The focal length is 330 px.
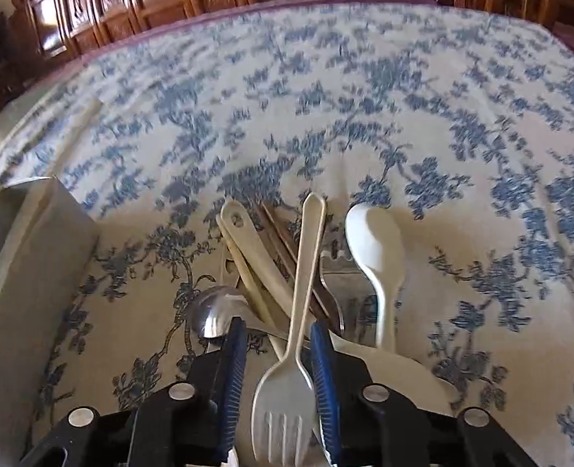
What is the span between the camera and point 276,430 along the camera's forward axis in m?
0.115

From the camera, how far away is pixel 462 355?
0.435 ft

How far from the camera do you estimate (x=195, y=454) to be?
0.059m

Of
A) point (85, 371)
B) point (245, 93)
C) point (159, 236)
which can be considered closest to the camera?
point (85, 371)

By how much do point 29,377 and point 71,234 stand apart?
0.101 metres

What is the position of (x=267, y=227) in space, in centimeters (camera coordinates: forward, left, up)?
(19.9, 1.2, 0.4)

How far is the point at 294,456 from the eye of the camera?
11.5 centimetres

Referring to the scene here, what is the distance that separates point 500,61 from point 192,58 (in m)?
0.405

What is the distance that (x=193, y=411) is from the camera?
6.9 centimetres

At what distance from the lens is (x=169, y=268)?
19.3cm

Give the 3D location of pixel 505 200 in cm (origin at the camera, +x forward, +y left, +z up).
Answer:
(18.0, -14.0, 2.2)

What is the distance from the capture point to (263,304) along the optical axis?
16.8 cm

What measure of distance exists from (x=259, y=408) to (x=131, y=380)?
81 millimetres

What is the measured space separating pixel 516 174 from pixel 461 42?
25.5 cm

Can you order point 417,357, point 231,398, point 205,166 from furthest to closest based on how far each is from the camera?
1. point 205,166
2. point 417,357
3. point 231,398

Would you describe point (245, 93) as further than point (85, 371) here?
Yes

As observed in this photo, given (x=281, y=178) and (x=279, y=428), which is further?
(x=281, y=178)

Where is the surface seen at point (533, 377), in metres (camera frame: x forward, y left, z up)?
(0.116, -0.119, -0.067)

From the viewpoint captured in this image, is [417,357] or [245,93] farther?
[245,93]

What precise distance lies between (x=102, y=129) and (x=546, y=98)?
49.0cm

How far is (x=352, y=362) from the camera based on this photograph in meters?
0.093

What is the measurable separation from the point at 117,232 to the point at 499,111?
330mm

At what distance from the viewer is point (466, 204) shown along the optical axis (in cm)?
18.3
